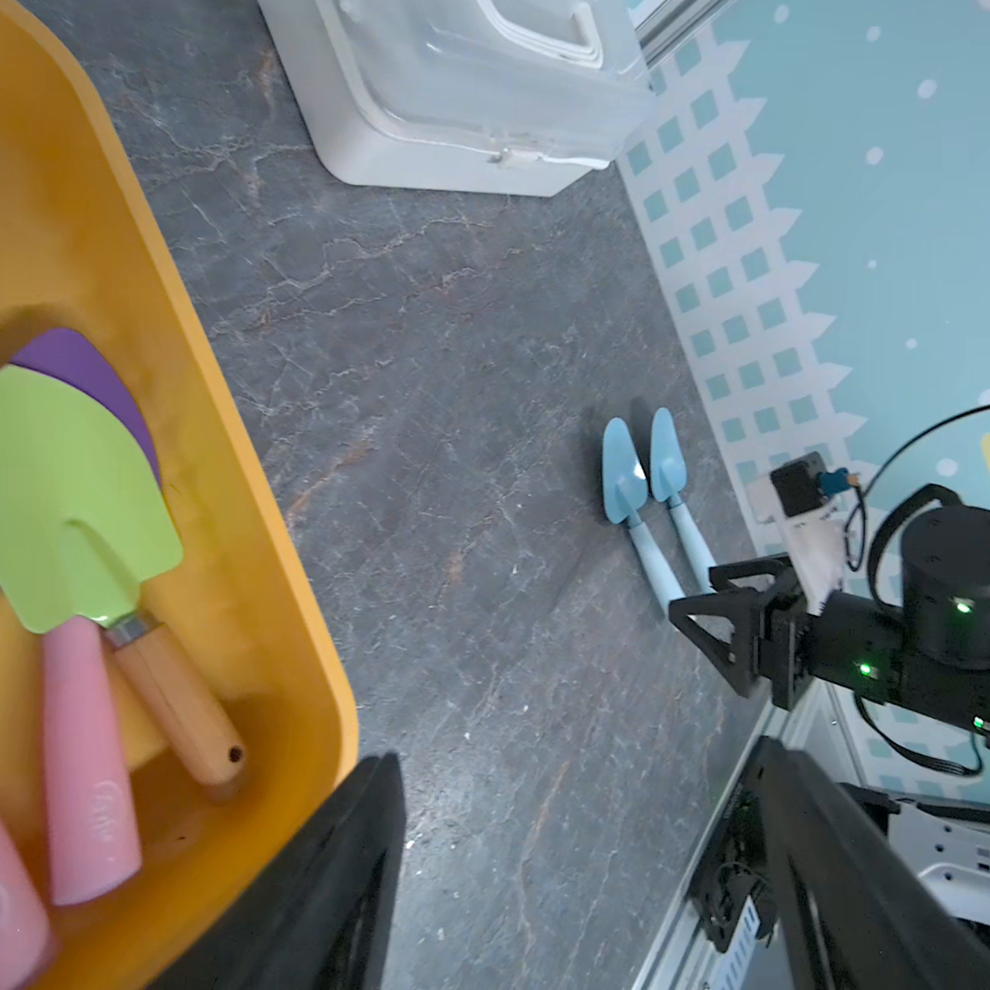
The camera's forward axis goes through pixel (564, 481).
Query: Give the position of the shovel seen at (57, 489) in the camera frame (x right, y up, z backward), in mm.
Result: [-220, -7, -238]
Query: What is the position of the wooden handle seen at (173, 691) in mm, measured from the camera along the axes x right, y up, z backward?
Result: [-175, -89, -245]
